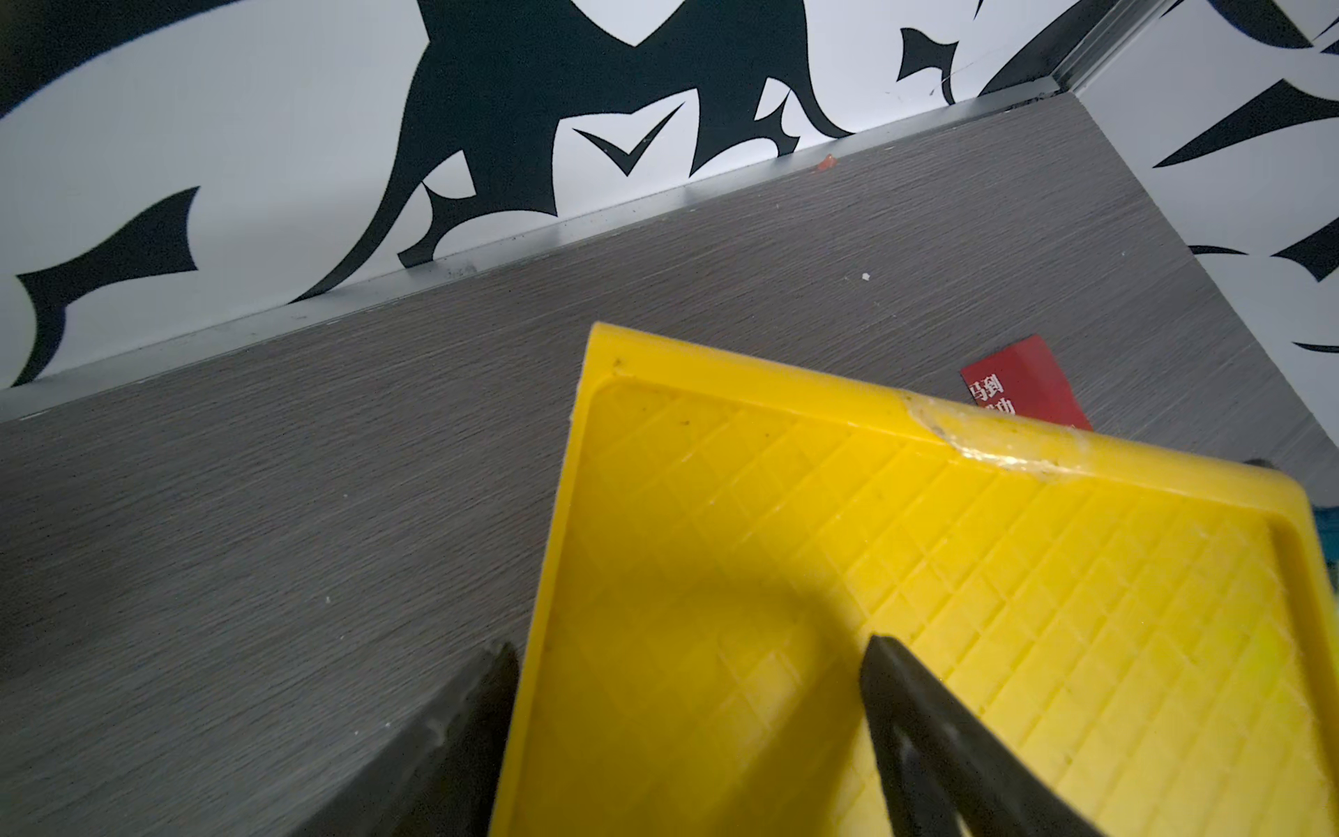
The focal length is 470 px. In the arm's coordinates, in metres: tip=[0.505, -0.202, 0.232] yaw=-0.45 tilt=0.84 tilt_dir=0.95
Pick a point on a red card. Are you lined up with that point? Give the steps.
Red card: at (1015, 381)
Where the gripper would land if lowered vertically: (682, 667)
Error right in the image: about 0.334 m
Error up in the image: about 0.169 m
Image right, in the arm's axes = (cos(yaw), sin(yaw)) = (cos(-0.45), sin(-0.45)) = (0.900, -0.435)
Image up, in the arm's axes = (-sin(yaw), cos(yaw)) = (0.435, 0.900)
Move = error right * image right + error up * image up = 0.334 * (0.900, -0.435) + 0.169 * (0.435, 0.900) = (0.374, 0.007) m
New position = tip + move = (0.505, -0.202) + (0.374, 0.007) = (0.879, -0.195) m
Length of the move = sqrt(0.374^2 + 0.007^2) = 0.374 m
Lined up (within 0.02 m)? 0.374 >= 0.02, so no
